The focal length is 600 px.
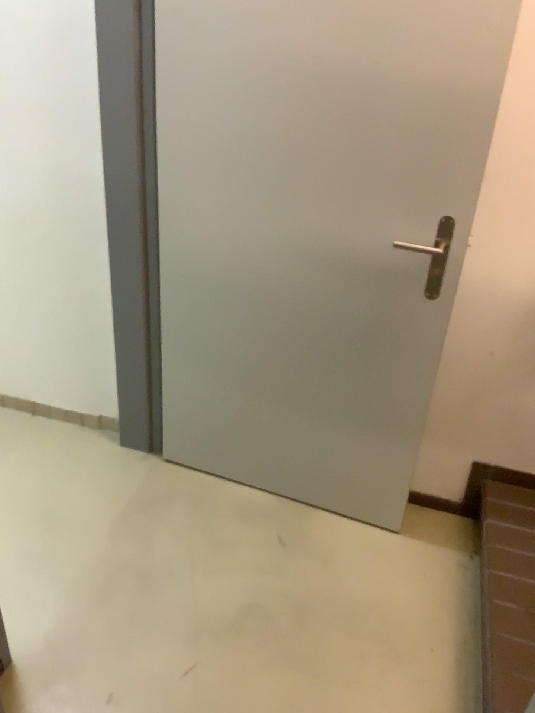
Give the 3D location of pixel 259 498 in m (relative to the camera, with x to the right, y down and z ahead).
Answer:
(-0.03, 0.54, 2.17)

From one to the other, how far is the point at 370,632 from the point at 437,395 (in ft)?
2.51

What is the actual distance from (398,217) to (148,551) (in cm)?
128

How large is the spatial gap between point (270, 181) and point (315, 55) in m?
0.34

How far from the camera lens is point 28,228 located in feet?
7.08

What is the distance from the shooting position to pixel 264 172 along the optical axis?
5.57ft

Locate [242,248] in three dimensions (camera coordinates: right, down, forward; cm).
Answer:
(-7, -31, 182)

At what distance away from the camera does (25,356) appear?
8.03 feet

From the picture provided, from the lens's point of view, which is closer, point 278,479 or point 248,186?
point 248,186

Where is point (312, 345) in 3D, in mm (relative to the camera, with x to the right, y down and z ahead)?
(143, -11, 1878)

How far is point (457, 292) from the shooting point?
1811mm

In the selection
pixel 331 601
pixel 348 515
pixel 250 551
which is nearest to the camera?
pixel 331 601

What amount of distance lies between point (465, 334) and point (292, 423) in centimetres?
63

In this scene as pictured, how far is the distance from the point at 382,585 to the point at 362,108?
1387mm

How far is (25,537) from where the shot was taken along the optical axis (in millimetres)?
1932

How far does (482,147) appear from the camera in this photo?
1.50 m

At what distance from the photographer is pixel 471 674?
1.60 m

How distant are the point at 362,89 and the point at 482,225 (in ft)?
1.73

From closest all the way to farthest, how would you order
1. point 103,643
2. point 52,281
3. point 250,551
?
point 103,643, point 250,551, point 52,281

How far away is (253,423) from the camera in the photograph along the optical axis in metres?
2.10

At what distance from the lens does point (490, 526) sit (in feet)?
6.09

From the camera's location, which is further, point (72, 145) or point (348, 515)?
point (348, 515)

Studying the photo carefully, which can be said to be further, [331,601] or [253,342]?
[253,342]
